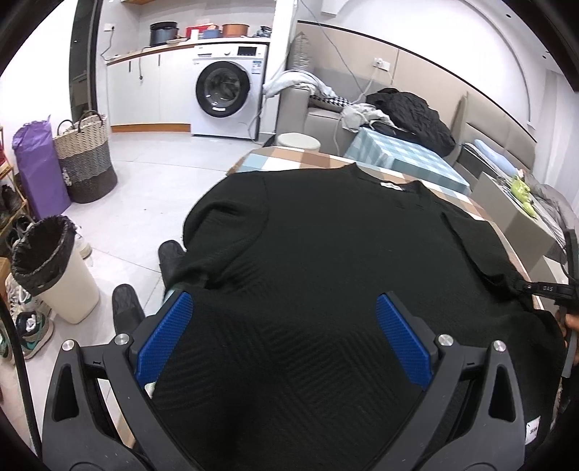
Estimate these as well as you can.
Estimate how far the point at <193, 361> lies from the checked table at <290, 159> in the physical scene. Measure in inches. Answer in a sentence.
A straight line from the checked table at <290, 159> to the point at <193, 361> would be 17.5 inches long.
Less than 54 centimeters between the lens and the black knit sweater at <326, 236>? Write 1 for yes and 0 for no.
1
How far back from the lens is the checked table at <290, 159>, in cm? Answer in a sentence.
The estimated depth of the checked table at <290, 159> from the camera is 49.6 centimeters.
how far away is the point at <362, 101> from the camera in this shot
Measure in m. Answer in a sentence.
The point at <362, 101> lies at roughly 1.783 meters from the camera.
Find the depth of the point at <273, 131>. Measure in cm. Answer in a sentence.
The distance between the lens and the point at <273, 131> is 169.6 centimeters.
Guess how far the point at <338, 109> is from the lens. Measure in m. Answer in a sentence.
Along the camera's viewing axis, the point at <338, 109> is 1.539 meters out.
